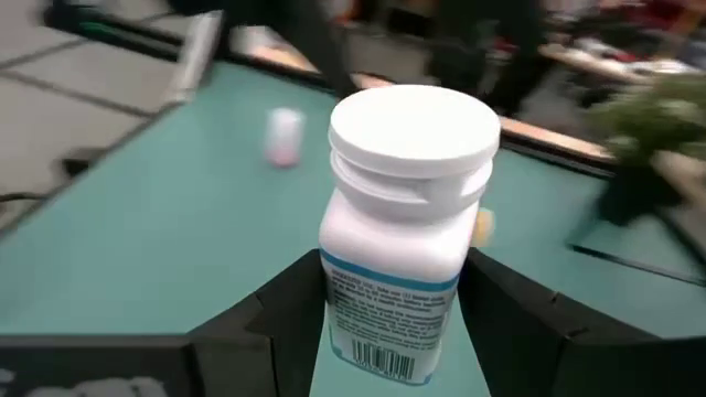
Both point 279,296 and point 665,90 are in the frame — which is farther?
point 665,90

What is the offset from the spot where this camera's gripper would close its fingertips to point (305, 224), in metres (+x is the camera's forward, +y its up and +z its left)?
(0.244, -0.006, 0.059)

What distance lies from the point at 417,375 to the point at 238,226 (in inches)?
10.22

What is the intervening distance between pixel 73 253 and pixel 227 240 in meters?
0.112

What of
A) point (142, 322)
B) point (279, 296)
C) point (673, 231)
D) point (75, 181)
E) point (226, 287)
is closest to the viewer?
point (279, 296)

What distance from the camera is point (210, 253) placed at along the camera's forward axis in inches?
11.83

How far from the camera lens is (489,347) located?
0.272 ft

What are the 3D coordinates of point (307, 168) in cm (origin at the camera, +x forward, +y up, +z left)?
(41.9, 3.7, 5.5)

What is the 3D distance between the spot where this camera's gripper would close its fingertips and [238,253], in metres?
0.229

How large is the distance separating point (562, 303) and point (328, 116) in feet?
1.580

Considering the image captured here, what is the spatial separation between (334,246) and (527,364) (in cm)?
4.7

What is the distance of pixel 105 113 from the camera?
177.0 centimetres

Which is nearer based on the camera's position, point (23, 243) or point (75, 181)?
point (23, 243)

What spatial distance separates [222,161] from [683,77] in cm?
54.1

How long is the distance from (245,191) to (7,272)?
0.186 metres

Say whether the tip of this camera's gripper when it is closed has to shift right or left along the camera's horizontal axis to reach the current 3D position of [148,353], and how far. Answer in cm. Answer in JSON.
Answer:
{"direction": "left", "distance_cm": 3.1}

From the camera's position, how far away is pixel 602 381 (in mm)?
50

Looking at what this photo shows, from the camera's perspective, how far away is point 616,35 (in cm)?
208.1

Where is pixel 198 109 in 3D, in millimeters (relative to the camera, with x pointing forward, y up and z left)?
(456, 115, 201)

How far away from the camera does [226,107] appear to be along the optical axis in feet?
1.554

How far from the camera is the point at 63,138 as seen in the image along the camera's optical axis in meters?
1.565

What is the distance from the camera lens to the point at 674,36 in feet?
8.587

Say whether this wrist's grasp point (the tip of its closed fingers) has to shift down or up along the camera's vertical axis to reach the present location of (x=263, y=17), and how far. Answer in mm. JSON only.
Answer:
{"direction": "up", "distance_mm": 94}

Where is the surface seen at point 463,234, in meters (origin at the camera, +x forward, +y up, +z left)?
(0.085, -0.008, -0.026)

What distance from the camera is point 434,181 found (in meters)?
0.073

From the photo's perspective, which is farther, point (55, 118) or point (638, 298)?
point (55, 118)

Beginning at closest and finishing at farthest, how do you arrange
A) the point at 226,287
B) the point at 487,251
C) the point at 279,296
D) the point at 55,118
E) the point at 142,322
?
the point at 279,296 < the point at 142,322 < the point at 226,287 < the point at 487,251 < the point at 55,118
